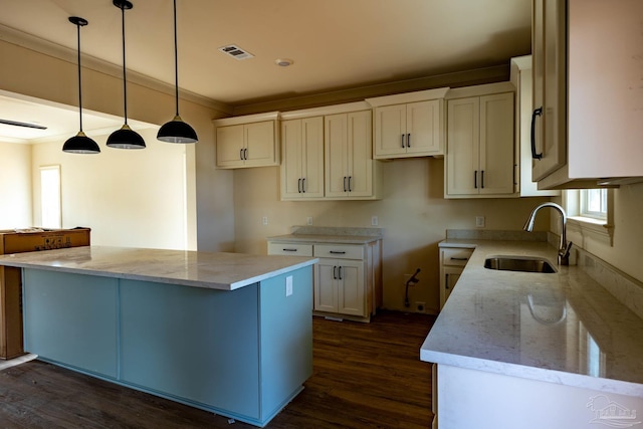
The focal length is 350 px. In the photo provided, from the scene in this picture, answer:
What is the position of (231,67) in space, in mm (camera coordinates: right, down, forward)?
(-914, -1490, 3594)

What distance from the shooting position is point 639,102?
2.68 feet

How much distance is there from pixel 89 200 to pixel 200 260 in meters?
5.50

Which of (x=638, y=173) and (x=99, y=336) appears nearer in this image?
(x=638, y=173)

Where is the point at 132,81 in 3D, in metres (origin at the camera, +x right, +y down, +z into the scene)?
(-2.00, -1.40, 3.74)

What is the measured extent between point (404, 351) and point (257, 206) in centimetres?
286

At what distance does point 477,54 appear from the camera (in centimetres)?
336

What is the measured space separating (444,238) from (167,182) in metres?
4.42

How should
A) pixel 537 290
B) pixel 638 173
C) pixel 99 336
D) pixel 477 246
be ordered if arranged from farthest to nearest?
pixel 477 246 > pixel 99 336 > pixel 537 290 > pixel 638 173

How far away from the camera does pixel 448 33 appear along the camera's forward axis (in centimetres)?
292

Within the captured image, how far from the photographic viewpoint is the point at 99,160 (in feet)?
21.3

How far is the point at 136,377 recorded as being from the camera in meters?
2.36

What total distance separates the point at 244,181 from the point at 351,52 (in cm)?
252

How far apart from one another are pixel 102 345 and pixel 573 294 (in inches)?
112

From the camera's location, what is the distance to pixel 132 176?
619 centimetres

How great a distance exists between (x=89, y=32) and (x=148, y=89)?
3.58ft

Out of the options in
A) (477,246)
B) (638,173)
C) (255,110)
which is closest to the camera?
(638,173)

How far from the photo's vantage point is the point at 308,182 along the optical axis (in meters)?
4.29

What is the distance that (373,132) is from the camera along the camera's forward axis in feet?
12.8

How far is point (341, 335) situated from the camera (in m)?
3.50

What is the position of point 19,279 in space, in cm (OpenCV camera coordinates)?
(-254, 55, 297)

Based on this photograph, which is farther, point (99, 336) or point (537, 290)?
point (99, 336)

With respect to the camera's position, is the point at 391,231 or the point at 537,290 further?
the point at 391,231
